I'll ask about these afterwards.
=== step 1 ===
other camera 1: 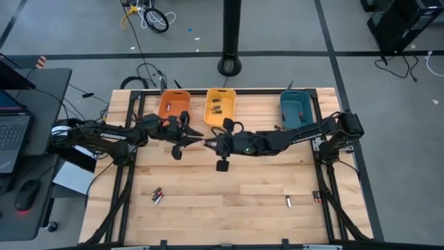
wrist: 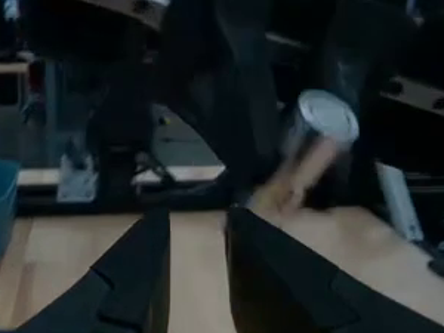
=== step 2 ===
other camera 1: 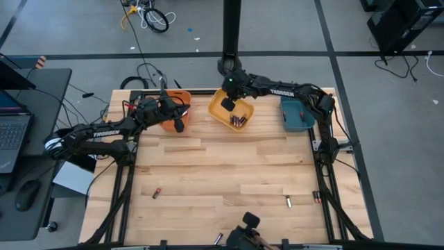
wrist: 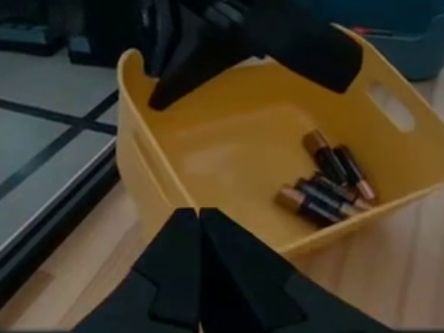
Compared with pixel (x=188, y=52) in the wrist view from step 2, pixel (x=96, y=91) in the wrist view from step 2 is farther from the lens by 199 cm.
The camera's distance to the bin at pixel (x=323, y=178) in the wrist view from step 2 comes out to 35 cm.
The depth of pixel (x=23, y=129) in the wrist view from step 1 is 347 cm.
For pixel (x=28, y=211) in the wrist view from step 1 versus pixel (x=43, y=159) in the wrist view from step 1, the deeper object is pixel (x=43, y=159) in the wrist view from step 1.
